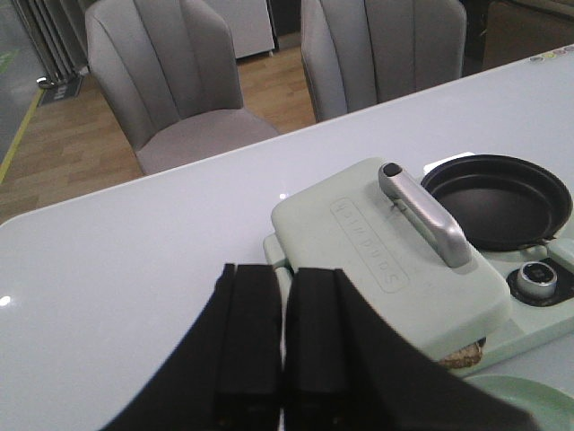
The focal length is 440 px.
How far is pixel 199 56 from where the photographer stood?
5.224 feet

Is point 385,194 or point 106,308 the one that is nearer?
point 385,194

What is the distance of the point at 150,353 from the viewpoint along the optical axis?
52.9 cm

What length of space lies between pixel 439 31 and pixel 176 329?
1109 mm

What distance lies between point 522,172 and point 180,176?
561mm

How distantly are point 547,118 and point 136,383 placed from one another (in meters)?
0.757

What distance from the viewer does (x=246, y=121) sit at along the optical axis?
159.5 centimetres

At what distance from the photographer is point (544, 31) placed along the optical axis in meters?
1.522

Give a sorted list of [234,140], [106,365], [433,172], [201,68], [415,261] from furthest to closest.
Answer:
[201,68] → [234,140] → [433,172] → [106,365] → [415,261]

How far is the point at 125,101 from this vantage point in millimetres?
1490

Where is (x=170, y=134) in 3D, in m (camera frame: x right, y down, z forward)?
(-0.428, -0.224, 1.615)

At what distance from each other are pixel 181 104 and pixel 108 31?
0.349 metres

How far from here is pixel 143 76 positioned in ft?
5.131

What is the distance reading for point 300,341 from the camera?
88 millimetres

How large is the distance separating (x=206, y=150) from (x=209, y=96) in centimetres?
30.4

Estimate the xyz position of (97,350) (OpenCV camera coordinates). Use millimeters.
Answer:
(-234, 190, 545)

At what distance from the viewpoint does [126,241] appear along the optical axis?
700 mm

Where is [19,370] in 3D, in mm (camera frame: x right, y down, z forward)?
(-329, 214, 543)

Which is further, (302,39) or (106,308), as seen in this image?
(302,39)

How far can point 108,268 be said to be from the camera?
0.659 meters

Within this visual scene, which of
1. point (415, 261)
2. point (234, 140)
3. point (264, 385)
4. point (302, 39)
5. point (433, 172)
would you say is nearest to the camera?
point (264, 385)

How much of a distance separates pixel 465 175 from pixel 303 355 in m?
0.559

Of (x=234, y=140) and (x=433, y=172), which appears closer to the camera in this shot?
(x=433, y=172)
